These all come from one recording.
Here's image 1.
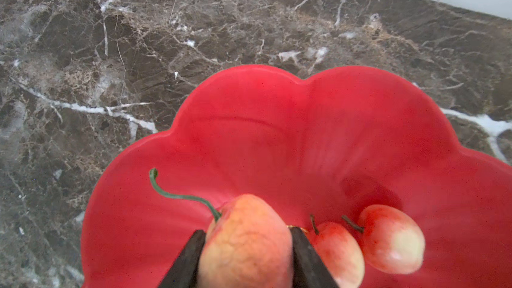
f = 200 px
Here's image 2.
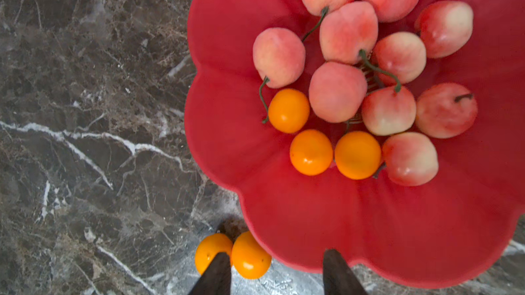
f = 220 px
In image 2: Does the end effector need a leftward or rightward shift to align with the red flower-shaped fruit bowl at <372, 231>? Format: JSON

{"estimate": "right"}

